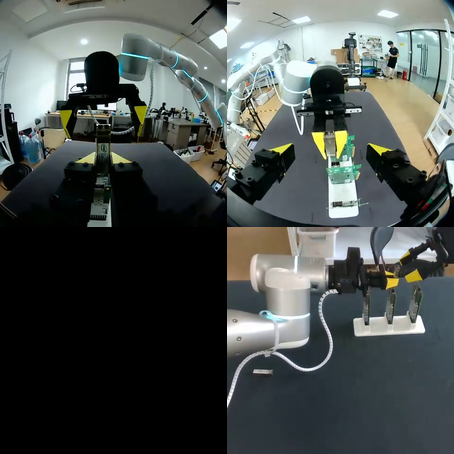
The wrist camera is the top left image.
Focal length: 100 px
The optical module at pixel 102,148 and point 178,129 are 1.93 m apart.
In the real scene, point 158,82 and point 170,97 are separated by 0.63 m, point to point.
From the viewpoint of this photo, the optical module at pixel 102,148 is 0.12 m away.
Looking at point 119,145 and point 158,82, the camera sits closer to point 119,145.
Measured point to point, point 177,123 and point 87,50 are 2.92 m apart.
